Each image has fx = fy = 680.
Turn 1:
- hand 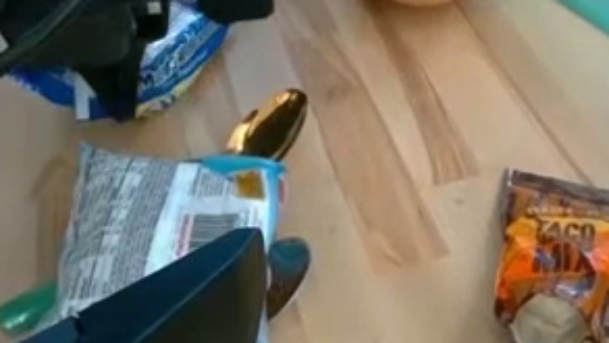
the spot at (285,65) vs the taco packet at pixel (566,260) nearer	The taco packet at pixel (566,260)
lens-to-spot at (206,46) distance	19.2in
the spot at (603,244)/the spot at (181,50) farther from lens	The spot at (181,50)
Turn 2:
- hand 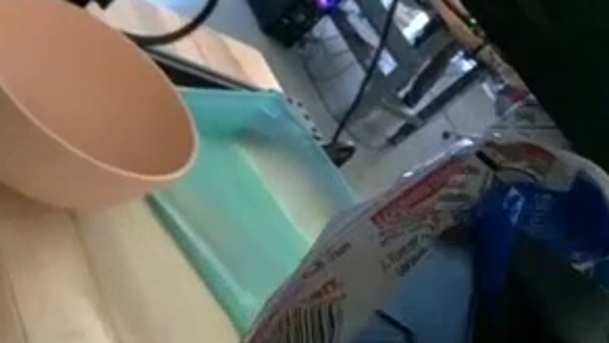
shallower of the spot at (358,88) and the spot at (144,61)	The spot at (144,61)
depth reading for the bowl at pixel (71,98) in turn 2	19.6in
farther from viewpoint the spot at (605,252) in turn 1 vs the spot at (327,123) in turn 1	The spot at (327,123) in turn 1
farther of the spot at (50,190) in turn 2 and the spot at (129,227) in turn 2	The spot at (129,227) in turn 2
